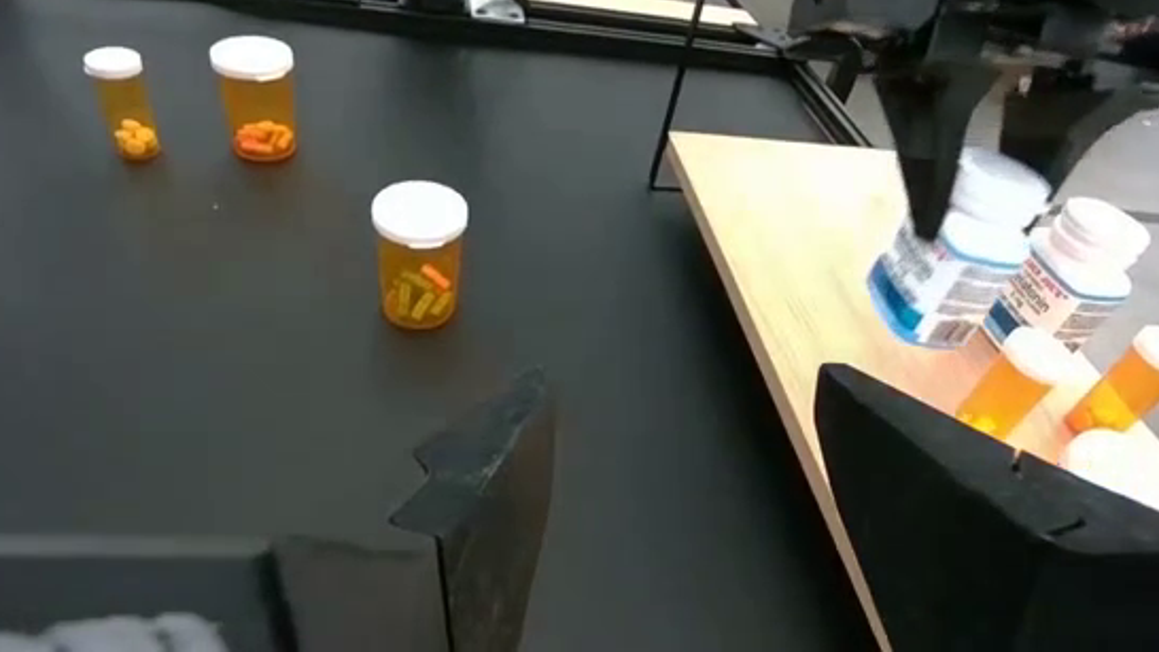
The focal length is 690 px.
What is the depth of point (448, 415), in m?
0.33
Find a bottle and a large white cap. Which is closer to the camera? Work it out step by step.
Bottle: pixel (939, 279), depth ~ 29.6 cm
Large white cap: pixel (1109, 457), depth ~ 23.5 cm
Compare the depths: 23.5 < 29.6
Closer: large white cap
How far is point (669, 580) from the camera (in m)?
0.29
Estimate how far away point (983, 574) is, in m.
0.07
